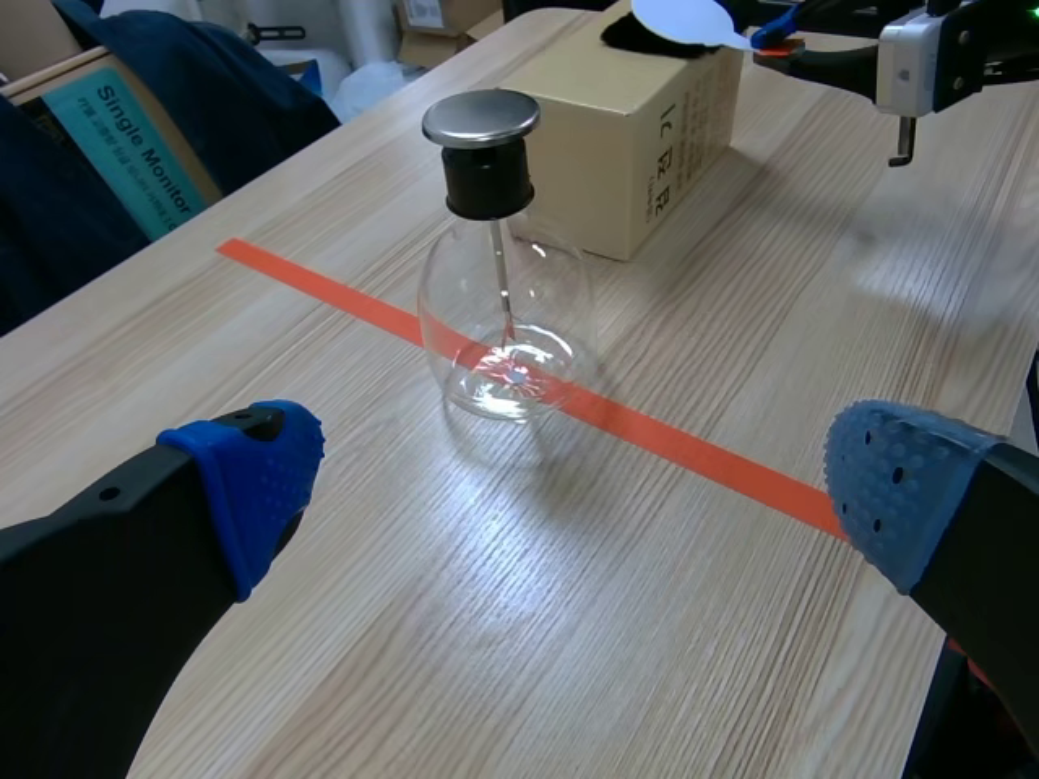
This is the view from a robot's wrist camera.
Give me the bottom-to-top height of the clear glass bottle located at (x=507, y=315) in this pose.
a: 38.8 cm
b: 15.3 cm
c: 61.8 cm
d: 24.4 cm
b
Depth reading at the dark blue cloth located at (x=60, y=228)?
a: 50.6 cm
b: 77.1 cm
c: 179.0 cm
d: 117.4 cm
a
